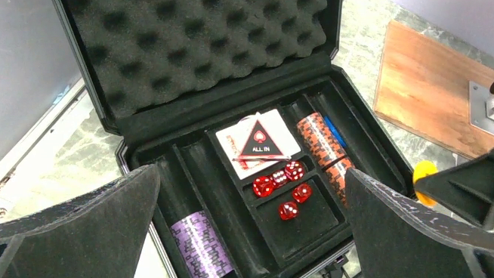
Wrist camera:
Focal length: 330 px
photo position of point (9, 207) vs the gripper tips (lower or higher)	lower
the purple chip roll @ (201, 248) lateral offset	left: 5.5 centimetres
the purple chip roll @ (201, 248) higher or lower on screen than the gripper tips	lower
